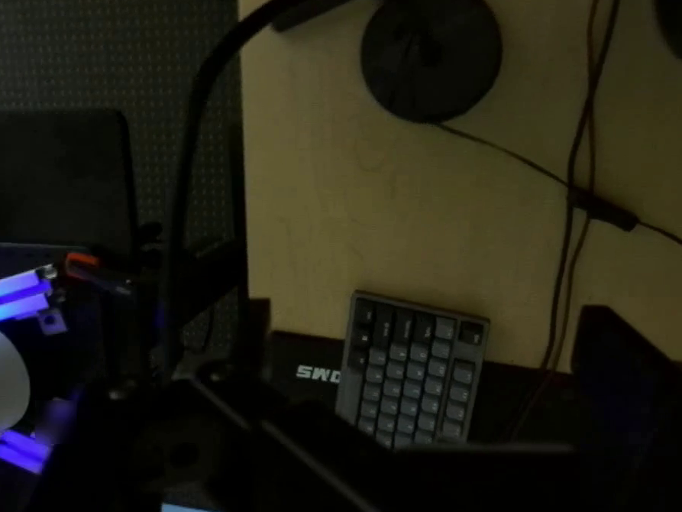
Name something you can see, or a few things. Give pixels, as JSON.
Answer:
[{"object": "trailing cable", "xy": [522, 158]}]

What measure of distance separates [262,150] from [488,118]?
0.216 meters

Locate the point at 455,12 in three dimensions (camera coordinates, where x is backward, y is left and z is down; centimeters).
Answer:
(-48.1, -9.7, -20.7)

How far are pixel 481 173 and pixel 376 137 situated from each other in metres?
0.102

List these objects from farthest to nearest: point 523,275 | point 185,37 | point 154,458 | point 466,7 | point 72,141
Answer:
1. point 185,37
2. point 72,141
3. point 523,275
4. point 466,7
5. point 154,458

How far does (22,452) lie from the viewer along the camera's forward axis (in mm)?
670

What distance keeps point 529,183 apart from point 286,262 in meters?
0.246

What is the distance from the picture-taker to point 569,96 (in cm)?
49.1

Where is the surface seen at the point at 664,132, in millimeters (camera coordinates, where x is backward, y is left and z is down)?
(-482, -273, -104)

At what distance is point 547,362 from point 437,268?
138 mm

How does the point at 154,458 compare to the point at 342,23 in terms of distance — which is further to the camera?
the point at 342,23

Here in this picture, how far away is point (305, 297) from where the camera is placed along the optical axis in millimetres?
579

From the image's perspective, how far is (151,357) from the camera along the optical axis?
69.2cm

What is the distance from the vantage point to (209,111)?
1341 mm

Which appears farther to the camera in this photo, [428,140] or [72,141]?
[72,141]

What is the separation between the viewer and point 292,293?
581mm

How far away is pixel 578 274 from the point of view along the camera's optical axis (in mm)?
522

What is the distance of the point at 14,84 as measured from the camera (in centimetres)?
143.5
